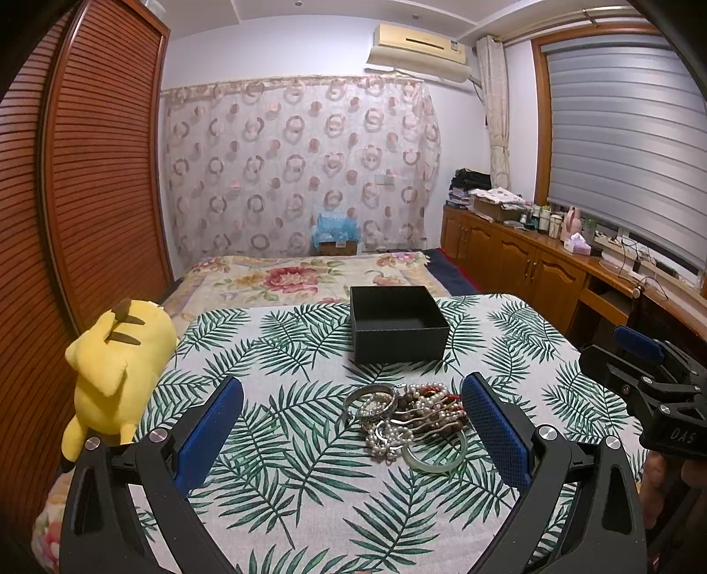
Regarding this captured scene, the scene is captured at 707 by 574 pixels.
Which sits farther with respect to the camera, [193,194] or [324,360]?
[193,194]

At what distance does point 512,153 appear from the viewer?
174.6cm

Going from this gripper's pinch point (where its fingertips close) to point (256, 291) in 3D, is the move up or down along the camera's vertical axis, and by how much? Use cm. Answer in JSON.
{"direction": "up", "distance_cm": 7.8}

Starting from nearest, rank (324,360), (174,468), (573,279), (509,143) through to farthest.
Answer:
(174,468)
(324,360)
(573,279)
(509,143)

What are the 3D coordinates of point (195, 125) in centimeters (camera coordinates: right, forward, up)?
(-125.5, 154.7, 139.3)

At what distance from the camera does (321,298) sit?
112.9 centimetres

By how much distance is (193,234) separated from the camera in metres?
1.957

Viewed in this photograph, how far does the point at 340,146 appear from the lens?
75.37 inches

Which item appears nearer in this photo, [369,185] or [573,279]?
[573,279]

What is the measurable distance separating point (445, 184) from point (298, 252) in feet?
4.709

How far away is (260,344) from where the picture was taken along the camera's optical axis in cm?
39.5

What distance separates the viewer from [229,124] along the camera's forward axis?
162.7cm

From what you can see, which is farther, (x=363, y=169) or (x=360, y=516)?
(x=363, y=169)

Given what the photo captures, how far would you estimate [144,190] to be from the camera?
2.860ft

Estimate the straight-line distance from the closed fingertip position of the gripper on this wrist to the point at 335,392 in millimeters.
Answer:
203

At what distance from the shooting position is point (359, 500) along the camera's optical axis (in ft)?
0.639

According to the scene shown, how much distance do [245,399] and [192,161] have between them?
2.181 meters

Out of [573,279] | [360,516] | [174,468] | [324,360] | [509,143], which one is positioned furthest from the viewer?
[509,143]

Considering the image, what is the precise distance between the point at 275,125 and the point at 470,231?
174.4 cm

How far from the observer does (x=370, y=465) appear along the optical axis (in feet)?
0.751

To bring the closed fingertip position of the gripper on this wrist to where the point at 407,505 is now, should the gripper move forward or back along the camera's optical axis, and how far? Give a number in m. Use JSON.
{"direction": "forward", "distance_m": 0.058}

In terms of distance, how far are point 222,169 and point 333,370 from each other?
207.7 centimetres

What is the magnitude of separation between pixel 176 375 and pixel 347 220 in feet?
6.611

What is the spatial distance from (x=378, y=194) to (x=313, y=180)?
0.549m

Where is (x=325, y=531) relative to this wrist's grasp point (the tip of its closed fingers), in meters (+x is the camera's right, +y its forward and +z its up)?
(-0.023, 0.034, -0.158)

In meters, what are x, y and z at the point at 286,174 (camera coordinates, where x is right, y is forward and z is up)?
(-0.524, 1.929, 0.995)

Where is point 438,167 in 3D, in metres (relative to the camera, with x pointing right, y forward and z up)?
(0.745, 2.104, 1.171)
